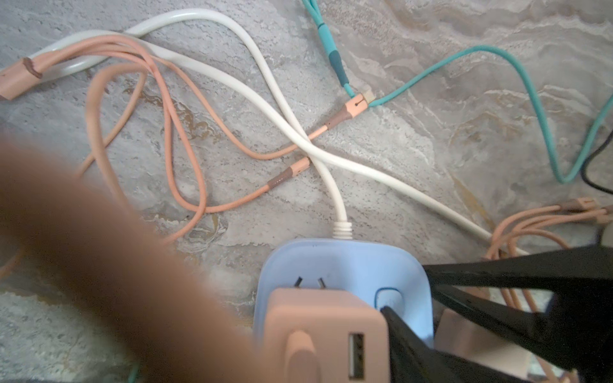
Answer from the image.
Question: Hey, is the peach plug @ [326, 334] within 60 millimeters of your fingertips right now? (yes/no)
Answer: yes

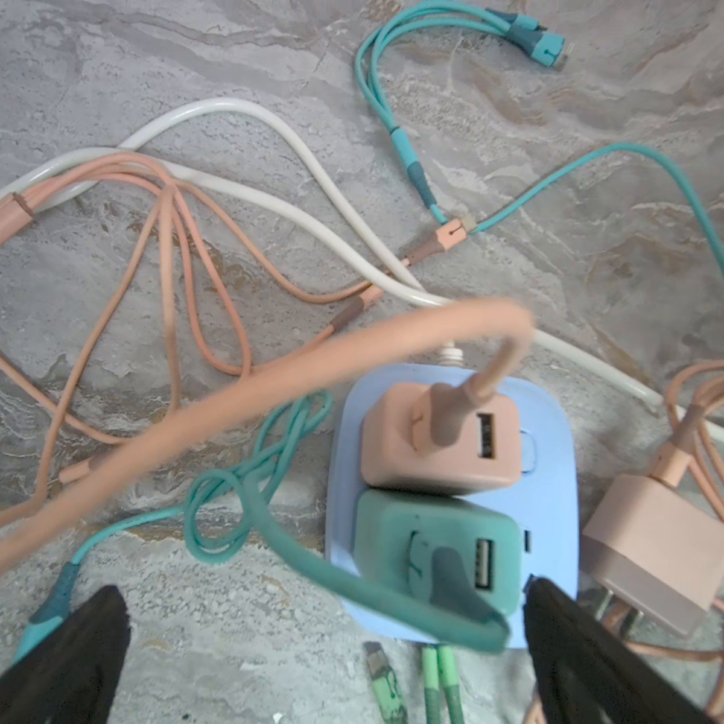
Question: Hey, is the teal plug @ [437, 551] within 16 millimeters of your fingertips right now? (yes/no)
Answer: no

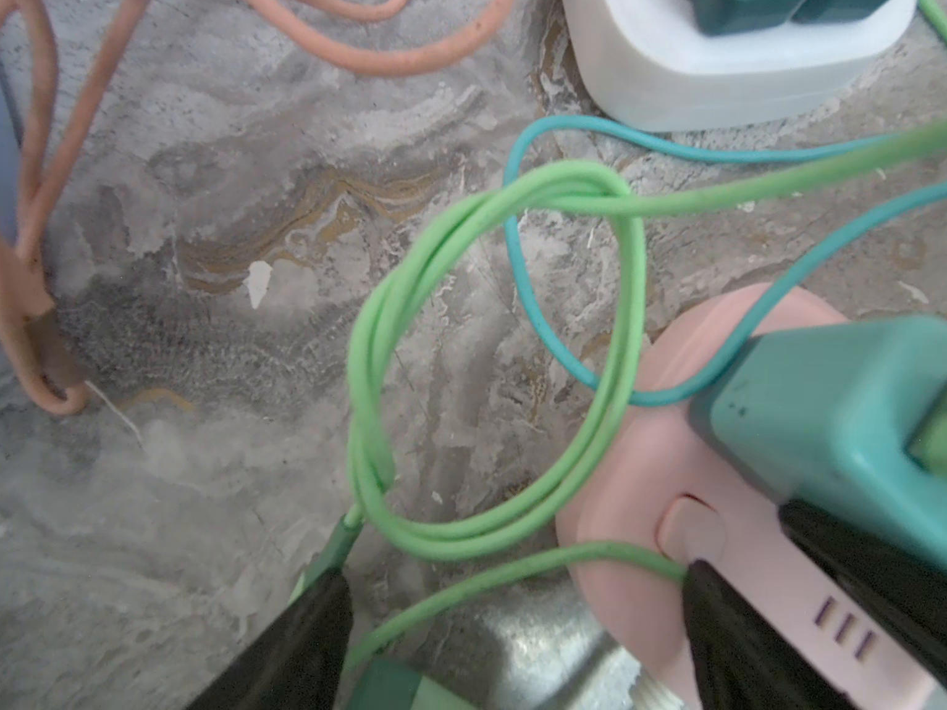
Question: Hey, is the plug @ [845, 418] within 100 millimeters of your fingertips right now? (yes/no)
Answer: yes

